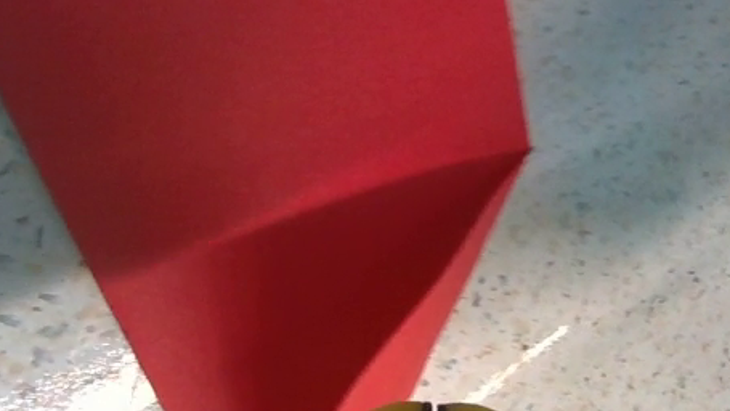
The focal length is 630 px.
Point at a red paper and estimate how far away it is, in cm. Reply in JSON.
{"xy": [236, 21], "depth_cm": 11.6}
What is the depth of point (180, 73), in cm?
11.3
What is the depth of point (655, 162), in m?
0.199
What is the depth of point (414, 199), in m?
0.148
